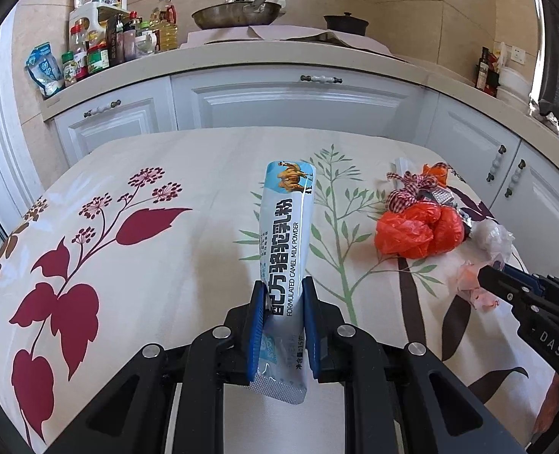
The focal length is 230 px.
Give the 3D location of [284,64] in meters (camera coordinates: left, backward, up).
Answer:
(-0.010, -0.492, 0.417)

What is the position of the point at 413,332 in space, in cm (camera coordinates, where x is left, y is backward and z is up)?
(-9.6, -13.5, -7.6)

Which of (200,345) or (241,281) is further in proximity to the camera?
(241,281)

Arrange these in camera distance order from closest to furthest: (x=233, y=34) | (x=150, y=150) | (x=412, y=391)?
(x=412, y=391), (x=150, y=150), (x=233, y=34)

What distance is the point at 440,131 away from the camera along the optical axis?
0.604m

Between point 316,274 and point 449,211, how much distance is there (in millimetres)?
136

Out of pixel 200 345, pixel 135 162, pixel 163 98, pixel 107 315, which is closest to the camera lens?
pixel 200 345

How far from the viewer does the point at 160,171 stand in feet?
0.963

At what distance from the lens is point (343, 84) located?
559 millimetres

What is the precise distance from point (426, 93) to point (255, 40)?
0.600 metres

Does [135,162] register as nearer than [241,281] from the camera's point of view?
No

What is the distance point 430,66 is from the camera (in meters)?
0.617

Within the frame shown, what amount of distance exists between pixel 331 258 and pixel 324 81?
21.47 inches

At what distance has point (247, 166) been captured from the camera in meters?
0.296

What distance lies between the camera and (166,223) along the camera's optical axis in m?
0.213

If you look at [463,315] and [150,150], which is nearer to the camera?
[463,315]

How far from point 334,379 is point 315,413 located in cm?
6.6

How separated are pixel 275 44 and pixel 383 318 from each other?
0.597 m

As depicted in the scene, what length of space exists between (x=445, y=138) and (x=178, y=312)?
0.845m

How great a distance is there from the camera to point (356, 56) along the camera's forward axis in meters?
0.489

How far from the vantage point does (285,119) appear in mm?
606

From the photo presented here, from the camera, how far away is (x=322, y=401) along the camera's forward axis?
0.106m

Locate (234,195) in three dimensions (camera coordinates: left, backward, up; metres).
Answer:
(0.049, -0.248, 0.034)
